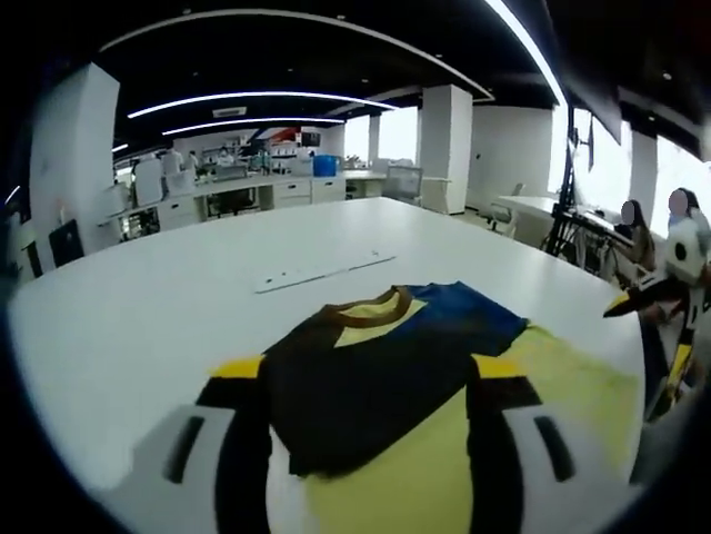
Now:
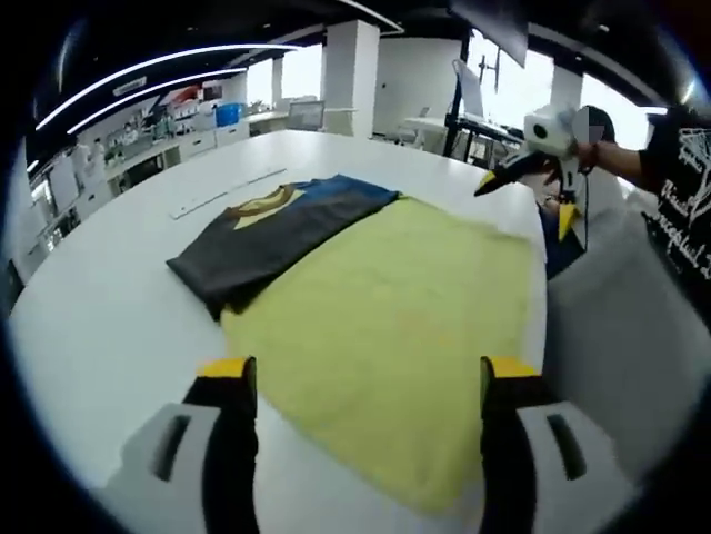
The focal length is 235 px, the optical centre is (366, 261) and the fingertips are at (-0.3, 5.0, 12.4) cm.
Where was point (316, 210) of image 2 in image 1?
[444, 340]
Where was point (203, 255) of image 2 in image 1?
[293, 377]
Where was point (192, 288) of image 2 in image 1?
[276, 427]
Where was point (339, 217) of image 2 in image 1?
[472, 356]
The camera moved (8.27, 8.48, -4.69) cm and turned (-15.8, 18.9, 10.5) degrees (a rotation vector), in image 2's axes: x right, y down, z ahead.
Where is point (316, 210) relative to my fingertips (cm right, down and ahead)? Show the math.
Same point in image 1: (444, 340)
Lens distortion: too large to triangulate
Depth by eye ≈ 34.0 cm
Right of the camera ≈ -7.5 cm
Down from the camera ≈ -7.6 cm
Offset = (right, down, depth) - fingertips = (-7.5, -7.6, 34.0) - (-0.3, 5.0, 12.4) = (-7.2, -12.6, 21.6) cm
Between the fingers? no
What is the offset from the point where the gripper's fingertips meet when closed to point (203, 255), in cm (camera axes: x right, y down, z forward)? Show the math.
Same point in image 1: (293, 377)
Lens distortion: too large to triangulate
Depth by eye ≈ 25.1 cm
Right of the camera ≈ -21.0 cm
Down from the camera ≈ -0.8 cm
Offset = (right, down, depth) - fingertips = (-21.0, -0.8, 25.1) - (-0.3, 5.0, 12.4) = (-20.7, -5.8, 12.7) cm
Between the fingers? no
